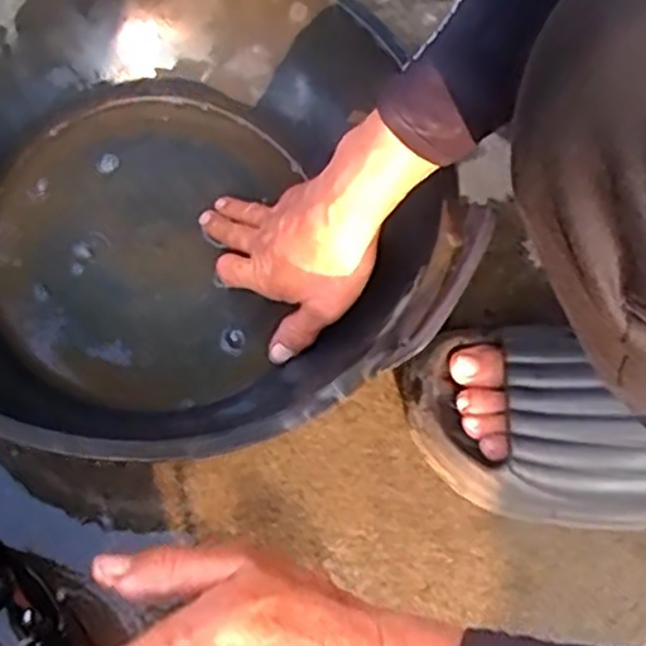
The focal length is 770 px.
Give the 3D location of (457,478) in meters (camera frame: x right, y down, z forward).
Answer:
(0.087, 0.102, 0.531)

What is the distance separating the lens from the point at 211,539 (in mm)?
504

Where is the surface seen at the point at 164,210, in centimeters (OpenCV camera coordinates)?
(-12.5, -8.9, 59.2)

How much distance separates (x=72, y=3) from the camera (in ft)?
1.788

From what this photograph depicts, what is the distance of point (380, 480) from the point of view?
54.5cm

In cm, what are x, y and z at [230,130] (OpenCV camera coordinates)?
(-7.5, -15.6, 61.2)

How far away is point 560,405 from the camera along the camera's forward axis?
0.520 meters

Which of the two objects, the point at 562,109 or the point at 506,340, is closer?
the point at 562,109

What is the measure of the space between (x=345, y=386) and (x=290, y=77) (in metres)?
0.276

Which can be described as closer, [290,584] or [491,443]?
[290,584]

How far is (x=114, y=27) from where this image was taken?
56.9 cm

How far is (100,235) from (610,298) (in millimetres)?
424

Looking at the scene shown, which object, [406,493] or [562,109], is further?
[406,493]

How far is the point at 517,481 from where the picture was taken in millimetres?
525

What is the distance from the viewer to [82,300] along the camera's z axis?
54.6 cm

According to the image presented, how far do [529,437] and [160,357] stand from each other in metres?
0.250

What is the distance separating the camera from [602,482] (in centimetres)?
52.3

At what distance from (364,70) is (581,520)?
1.121 ft

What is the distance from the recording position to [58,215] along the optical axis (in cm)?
56.8

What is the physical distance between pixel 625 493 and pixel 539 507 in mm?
53

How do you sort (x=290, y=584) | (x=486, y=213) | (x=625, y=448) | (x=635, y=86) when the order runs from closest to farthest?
1. (x=635, y=86)
2. (x=290, y=584)
3. (x=486, y=213)
4. (x=625, y=448)

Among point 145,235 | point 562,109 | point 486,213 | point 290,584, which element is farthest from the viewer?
point 145,235

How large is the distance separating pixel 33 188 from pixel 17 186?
12 millimetres
